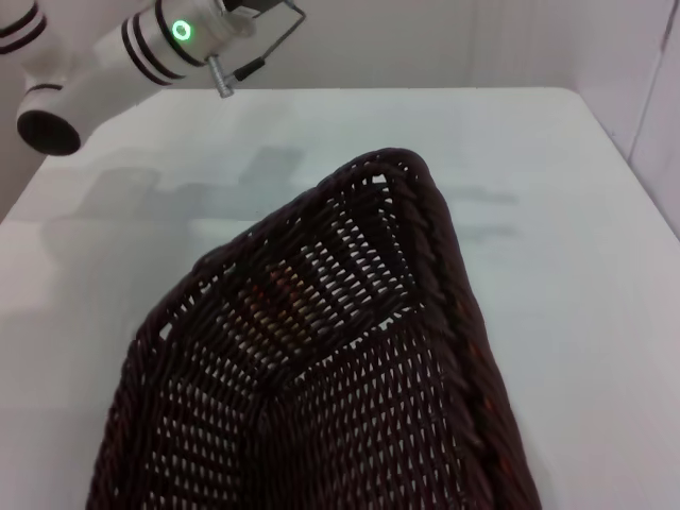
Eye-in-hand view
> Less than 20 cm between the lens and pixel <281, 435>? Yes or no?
No
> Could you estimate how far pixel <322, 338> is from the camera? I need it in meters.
0.392
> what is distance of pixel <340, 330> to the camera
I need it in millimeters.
392
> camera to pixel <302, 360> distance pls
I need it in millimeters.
394
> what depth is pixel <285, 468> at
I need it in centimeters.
35.4
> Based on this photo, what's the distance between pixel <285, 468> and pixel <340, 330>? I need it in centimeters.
8.5
